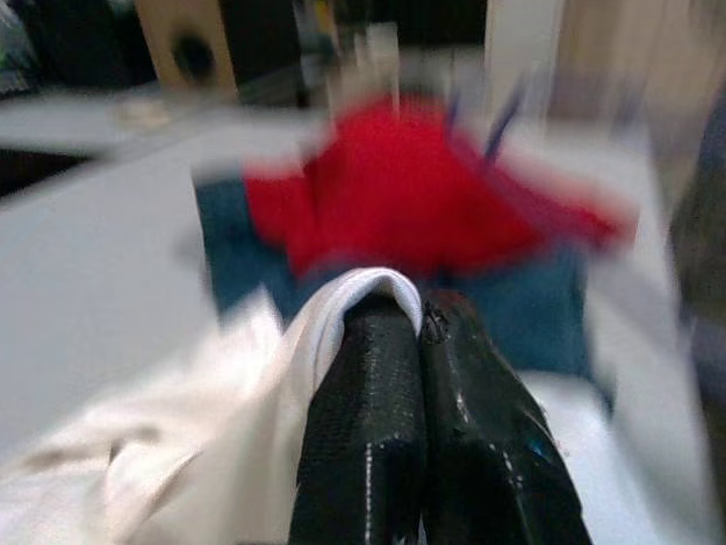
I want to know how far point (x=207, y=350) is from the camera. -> approximately 29.2 centimetres
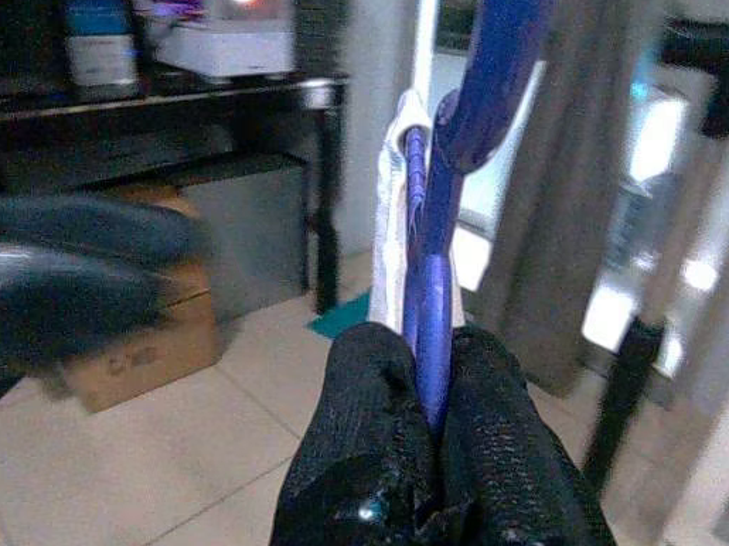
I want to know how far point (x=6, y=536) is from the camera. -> approximately 99.3 centimetres
